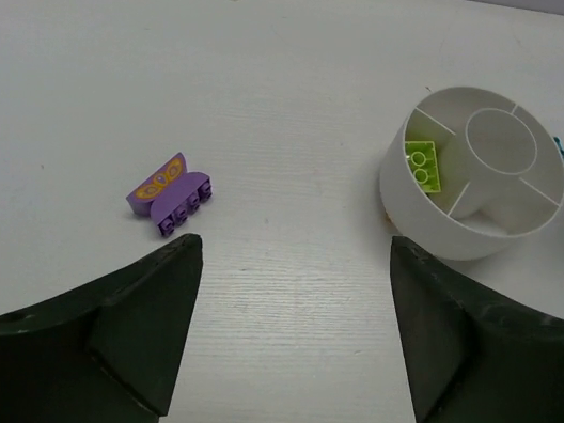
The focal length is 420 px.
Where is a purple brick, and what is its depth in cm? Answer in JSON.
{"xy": [171, 196], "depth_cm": 36.6}
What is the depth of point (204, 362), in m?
0.343
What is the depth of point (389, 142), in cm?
46.3
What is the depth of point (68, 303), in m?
0.084
